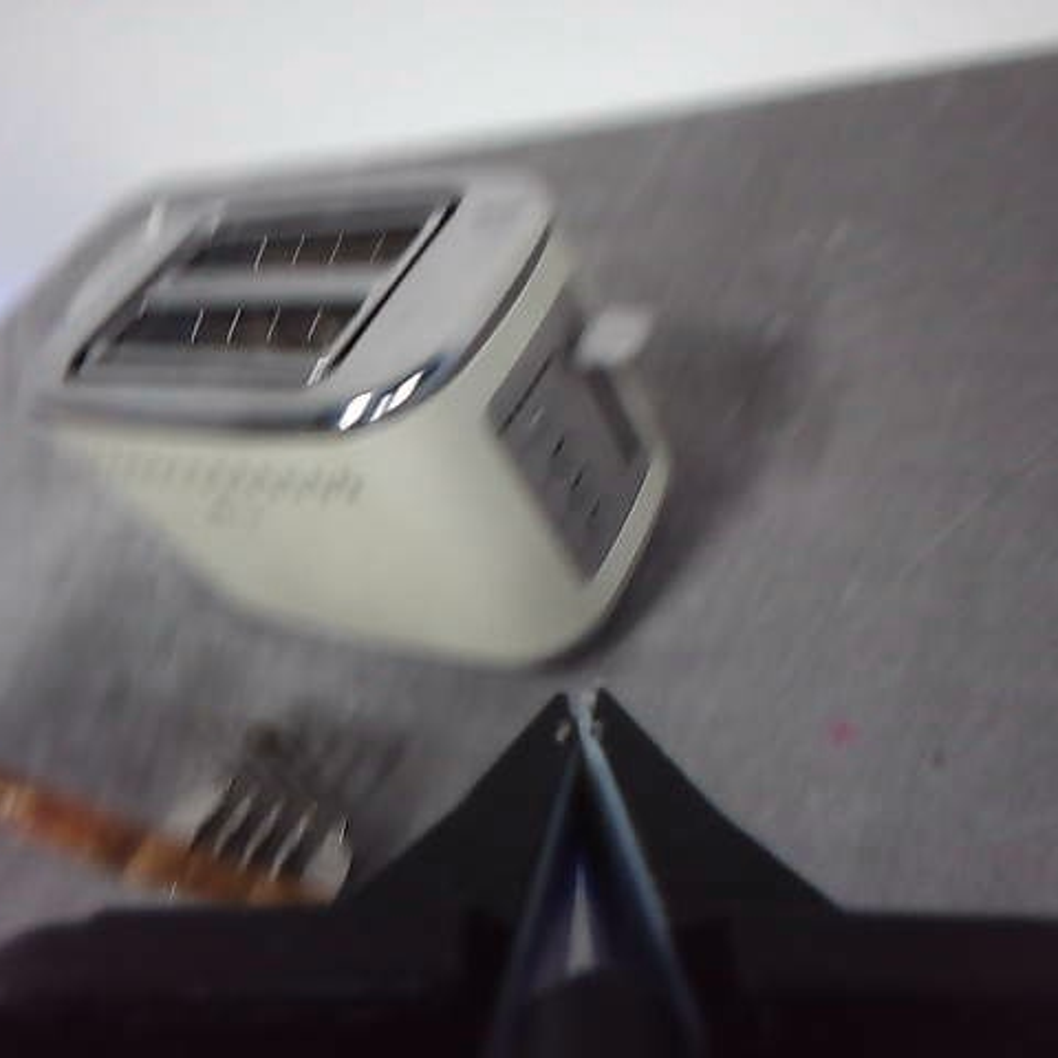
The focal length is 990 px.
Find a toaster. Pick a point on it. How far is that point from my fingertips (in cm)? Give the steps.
Where the fingertips would meet: at (589, 764), depth ≈ 12.3 cm
Toaster: at (351, 384), depth ≈ 34.5 cm
Ahead = object depth - fingertip depth = 34.5 - 12.3 = 22.2 cm
Right of the fingertips ≈ -8.1 cm
Down from the fingertips ≈ -7.9 cm
Total distance = sqrt(ahead^2 + right^2 + down^2) = sqrt(22.2^2 + (-8.1)^2 + (-7.9)^2) = 24.9 cm
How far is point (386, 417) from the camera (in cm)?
33.8
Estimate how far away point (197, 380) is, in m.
0.390
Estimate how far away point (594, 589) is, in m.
0.433
